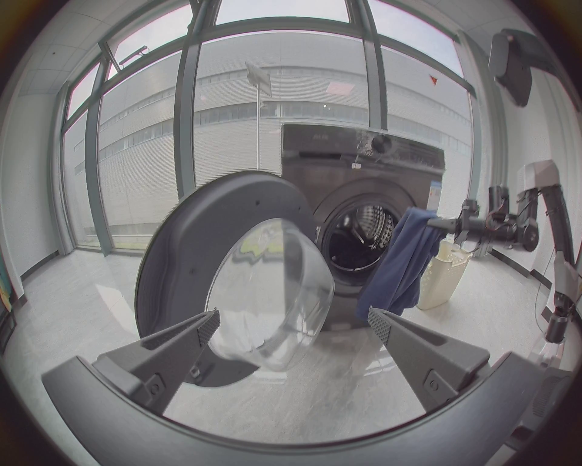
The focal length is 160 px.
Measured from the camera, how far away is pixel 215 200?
17.1 centimetres

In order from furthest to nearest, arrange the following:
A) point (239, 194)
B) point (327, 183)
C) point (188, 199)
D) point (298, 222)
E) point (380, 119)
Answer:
point (380, 119) → point (327, 183) → point (298, 222) → point (239, 194) → point (188, 199)

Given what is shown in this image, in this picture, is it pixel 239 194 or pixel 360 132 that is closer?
pixel 239 194

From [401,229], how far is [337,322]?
0.52m

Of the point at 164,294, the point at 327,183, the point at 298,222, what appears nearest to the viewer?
the point at 164,294

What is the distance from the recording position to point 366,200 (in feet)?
1.50

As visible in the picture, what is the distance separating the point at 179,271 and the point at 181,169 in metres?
1.18

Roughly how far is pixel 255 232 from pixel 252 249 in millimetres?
27

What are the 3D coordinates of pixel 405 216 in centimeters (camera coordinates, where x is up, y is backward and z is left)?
(3.8, -32.9, -27.8)

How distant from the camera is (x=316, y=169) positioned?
0.42 meters

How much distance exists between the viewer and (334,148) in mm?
392

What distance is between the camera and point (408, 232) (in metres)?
0.31

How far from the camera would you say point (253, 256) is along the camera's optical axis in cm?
23.5

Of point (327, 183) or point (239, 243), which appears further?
point (327, 183)

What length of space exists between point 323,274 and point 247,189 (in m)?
0.25

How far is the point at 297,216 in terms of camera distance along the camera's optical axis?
0.34 m

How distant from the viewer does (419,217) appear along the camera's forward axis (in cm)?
29.6

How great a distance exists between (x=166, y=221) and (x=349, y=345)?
2.605 feet

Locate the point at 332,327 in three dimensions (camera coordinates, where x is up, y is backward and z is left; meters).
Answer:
(-0.439, -0.651, -0.192)

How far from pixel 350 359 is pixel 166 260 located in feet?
2.43

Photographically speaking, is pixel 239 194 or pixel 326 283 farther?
pixel 326 283

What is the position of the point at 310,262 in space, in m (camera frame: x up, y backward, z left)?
(-0.065, -0.339, -0.043)

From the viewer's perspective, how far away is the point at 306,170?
16.72 inches
